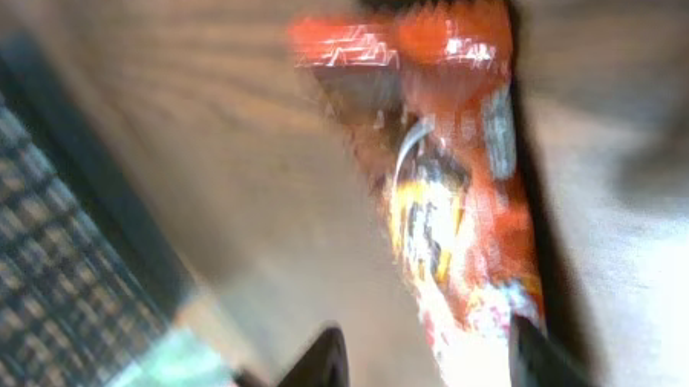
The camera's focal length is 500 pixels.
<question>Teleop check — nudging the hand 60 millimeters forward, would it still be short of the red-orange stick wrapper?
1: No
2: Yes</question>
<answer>1</answer>
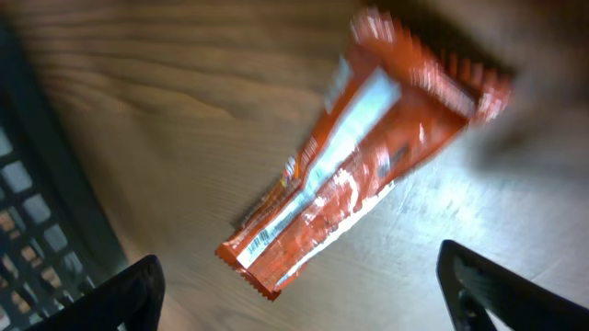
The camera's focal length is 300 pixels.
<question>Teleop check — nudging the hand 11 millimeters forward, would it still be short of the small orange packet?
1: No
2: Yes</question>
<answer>2</answer>
